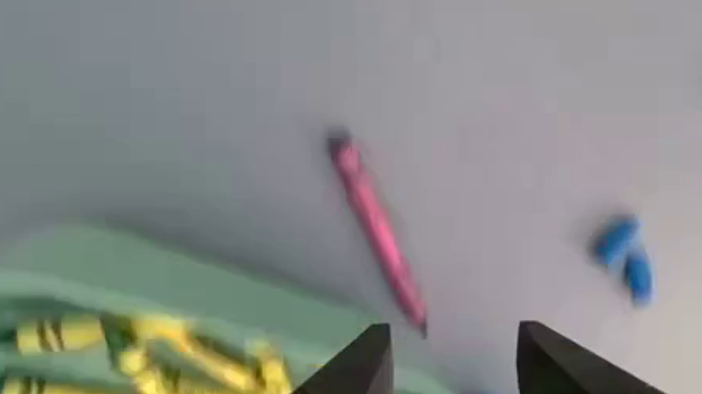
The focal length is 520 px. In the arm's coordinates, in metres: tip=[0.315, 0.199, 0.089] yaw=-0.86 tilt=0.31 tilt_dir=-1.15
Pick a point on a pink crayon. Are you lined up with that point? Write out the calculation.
Pink crayon: pixel (346, 153)
Going straight down, the gripper lands at: (364, 216)
Gap right in the image ≈ -0.006 m
Gap up in the image ≈ 0.024 m
Image right, in the arm's axes = (cos(yaw), sin(yaw)) = (cos(-0.86), sin(-0.86)) = (0.652, -0.758)
Image up, in the arm's axes = (-sin(yaw), cos(yaw)) = (0.758, 0.652)
Move = gap right × image right + gap up × image up = -0.006 × (0.652, -0.758) + 0.024 × (0.758, 0.652) = (0.014, 0.020) m
New position = tip + move = (0.315, 0.199) + (0.014, 0.020) = (0.329, 0.219) m
Distance to move = √(0.014² + 0.020²) = 0.024 m
Lined up (within 0.02 m)? 0.024 ≥ 0.02, so no
